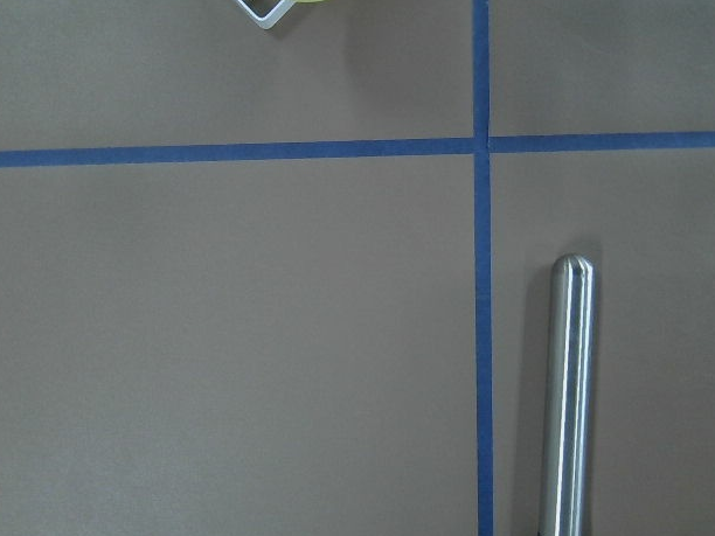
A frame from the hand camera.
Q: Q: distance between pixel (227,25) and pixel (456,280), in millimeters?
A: 209 millimeters
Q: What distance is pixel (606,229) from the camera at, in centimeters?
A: 33.6 centimeters
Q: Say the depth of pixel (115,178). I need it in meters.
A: 0.336 meters
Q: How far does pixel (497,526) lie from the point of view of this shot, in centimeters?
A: 34.9 centimeters
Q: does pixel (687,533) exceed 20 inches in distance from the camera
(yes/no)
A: no
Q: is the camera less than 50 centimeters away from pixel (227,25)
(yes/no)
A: yes
